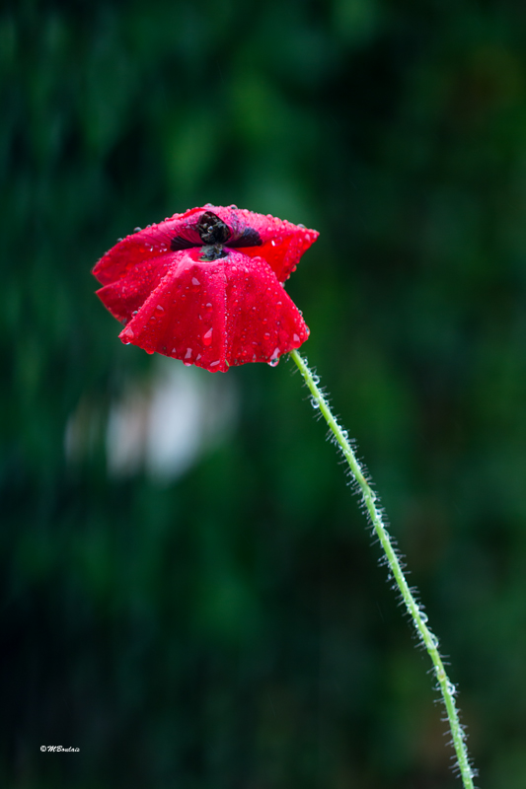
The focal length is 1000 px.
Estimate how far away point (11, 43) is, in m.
0.37
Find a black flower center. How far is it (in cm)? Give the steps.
Position in the image: (216, 238)
Edge pixels: (170, 242), (259, 236)
Size in the image = √((259 − 170)² + (242 − 236)²) = 89 px
True size ≈ 2.5 cm
Distance = focal length × true size ÷ size in the image = 1000 × 2.5 ÷ 89 = 28.1 cm
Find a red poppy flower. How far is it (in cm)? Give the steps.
Position in the image: (207, 287)
Edge pixels: (97, 291), (282, 287)
Size in the image = √((282 − 97)² + (291 − 287)²) = 185 px
True size ≈ 5.0 cm
Distance = focal length × true size ÷ size in the image = 1000 × 5.0 ÷ 185 = 27.0 cm
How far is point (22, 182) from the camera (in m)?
0.39
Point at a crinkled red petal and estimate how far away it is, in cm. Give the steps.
Position in the image: (184, 228)
Edge pixels: (97, 263), (318, 234)
Size in the image = √((318 − 97)² + (263 − 234)²) = 223 px
True size ≈ 6.2 cm
Distance = focal length × true size ÷ size in the image = 1000 × 6.2 ÷ 223 = 27.8 cm
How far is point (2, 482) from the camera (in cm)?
40.4
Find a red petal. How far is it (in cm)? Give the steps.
Position in the image: (217, 314)
Edge pixels: (138, 314), (300, 316)
Size in the image = √((300 − 138)² + (316 − 314)²) = 162 px
True size ≈ 4.3 cm
Distance = focal length × true size ÷ size in the image = 1000 × 4.3 ÷ 162 = 26.5 cm
